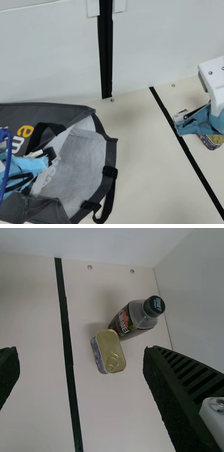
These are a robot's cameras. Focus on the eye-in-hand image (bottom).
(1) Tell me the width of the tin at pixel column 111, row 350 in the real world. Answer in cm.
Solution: around 6.6 cm
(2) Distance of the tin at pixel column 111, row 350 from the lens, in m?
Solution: around 0.419 m
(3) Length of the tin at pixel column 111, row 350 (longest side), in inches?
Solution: around 3.9 in
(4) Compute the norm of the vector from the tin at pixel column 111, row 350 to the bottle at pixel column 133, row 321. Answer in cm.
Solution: around 8.8 cm
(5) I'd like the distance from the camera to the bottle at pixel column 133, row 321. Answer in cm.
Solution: around 37.2 cm
